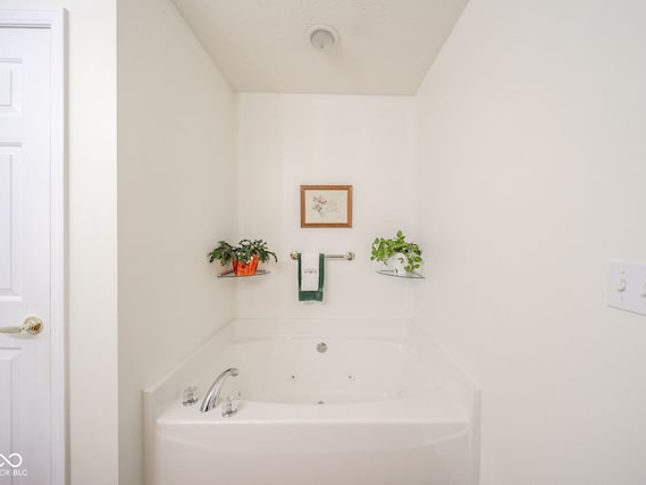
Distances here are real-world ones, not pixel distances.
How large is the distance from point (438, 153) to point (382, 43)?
2.25 feet

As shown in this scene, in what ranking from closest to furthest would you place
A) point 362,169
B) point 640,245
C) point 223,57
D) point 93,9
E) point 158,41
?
point 640,245
point 93,9
point 158,41
point 223,57
point 362,169

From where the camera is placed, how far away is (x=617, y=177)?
51cm

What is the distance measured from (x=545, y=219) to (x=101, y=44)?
157 centimetres

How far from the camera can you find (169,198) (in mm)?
1226

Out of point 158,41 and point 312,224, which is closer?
point 158,41

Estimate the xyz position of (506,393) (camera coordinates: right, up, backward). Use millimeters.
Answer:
(640, -521, -842)

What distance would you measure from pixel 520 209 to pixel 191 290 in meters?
1.53

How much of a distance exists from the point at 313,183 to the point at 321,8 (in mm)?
1005

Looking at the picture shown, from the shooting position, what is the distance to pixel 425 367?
4.82 feet

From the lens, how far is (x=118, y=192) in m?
0.96

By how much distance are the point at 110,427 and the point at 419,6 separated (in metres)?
2.14

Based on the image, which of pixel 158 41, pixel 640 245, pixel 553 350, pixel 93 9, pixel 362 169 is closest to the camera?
pixel 640 245

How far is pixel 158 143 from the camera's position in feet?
3.77

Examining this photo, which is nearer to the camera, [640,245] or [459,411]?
[640,245]

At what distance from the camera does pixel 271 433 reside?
40.8 inches

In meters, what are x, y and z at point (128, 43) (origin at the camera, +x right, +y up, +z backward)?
(-0.72, 0.74, -1.00)

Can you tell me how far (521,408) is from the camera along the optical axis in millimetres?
776

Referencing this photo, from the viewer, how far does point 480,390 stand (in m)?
0.98

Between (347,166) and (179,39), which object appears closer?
(179,39)

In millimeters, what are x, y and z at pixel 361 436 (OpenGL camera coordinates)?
(160, -777, -1014)

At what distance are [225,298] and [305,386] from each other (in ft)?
2.84

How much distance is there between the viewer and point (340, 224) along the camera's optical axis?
1950 millimetres
